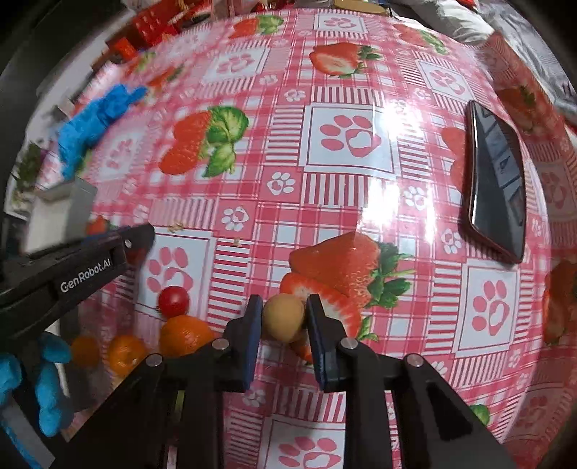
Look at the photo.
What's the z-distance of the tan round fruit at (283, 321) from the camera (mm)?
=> 108
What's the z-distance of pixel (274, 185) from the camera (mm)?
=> 154
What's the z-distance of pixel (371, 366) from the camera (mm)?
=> 61
